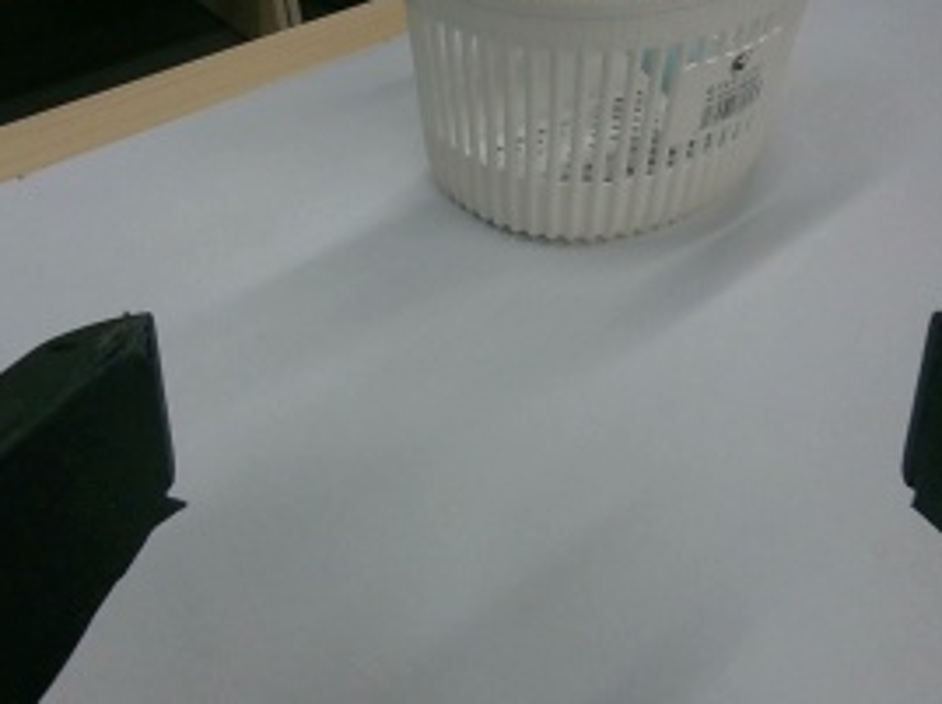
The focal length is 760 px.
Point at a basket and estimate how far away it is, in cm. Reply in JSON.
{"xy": [597, 96], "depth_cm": 24.7}
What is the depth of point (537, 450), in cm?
22.9
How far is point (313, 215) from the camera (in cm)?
31.7
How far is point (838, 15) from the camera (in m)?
0.439
